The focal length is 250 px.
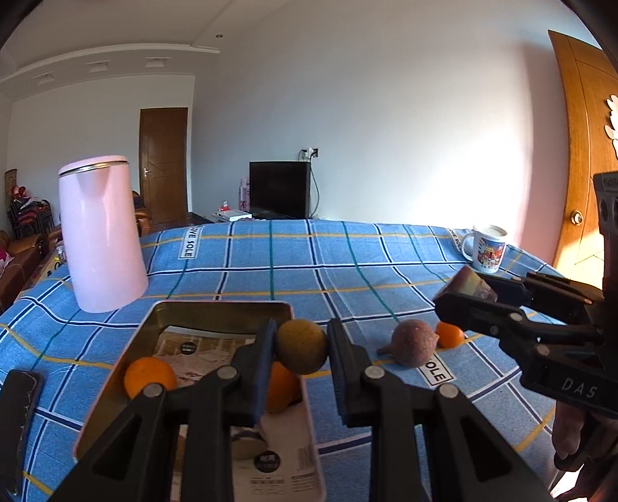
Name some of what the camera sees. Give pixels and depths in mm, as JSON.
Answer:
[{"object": "tabletop", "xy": [348, 270], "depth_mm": 436}, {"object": "mug", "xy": [485, 252], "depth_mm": 458}, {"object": "kettle", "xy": [100, 234], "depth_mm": 241}, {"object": "tin", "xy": [211, 310], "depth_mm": 239}, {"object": "brownish fruit", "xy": [413, 348], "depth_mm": 202}]

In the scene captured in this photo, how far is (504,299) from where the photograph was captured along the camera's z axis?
0.124 meters

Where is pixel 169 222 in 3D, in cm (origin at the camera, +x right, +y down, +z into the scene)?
(-245.7, -53.0, 384.2)

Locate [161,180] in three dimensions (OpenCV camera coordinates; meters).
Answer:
(-2.519, -1.252, 3.598)

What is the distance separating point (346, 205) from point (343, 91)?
2.733 ft

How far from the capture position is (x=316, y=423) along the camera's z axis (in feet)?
0.520

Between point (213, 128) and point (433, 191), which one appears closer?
point (433, 191)

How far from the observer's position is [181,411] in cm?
5.9

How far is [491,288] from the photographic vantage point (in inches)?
5.12

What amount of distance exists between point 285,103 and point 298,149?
495mm

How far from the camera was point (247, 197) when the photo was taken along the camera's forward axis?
7.863 ft

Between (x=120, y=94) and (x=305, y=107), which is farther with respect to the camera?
(x=120, y=94)

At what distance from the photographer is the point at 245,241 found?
1.487 feet

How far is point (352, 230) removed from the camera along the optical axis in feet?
1.693

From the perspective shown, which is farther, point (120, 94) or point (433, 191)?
point (120, 94)

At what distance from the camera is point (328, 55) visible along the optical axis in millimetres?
1449

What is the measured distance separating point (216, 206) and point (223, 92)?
1632mm

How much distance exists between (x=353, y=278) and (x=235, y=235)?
23.5cm
